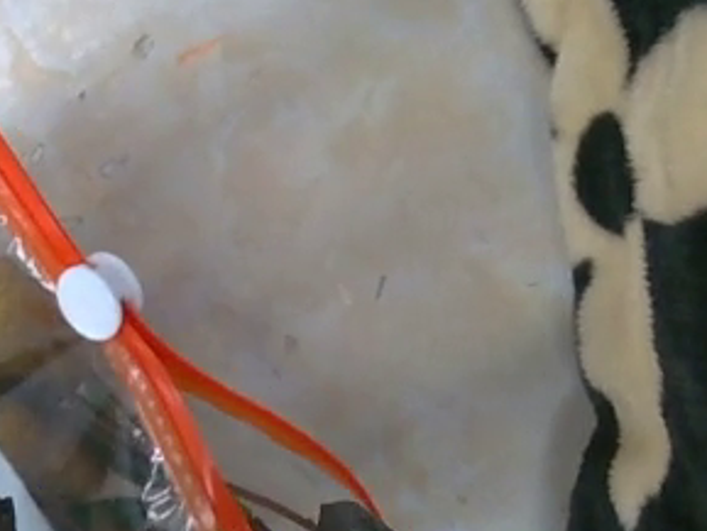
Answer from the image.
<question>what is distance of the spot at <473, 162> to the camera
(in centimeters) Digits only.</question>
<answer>29.6</answer>
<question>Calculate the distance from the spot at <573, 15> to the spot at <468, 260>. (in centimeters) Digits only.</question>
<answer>7.4</answer>
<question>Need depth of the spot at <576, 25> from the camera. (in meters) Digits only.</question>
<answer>0.254</answer>
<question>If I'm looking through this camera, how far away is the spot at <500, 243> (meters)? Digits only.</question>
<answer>0.293</answer>
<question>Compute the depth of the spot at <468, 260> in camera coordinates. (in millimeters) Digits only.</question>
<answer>293</answer>
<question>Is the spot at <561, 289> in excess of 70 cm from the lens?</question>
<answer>no</answer>
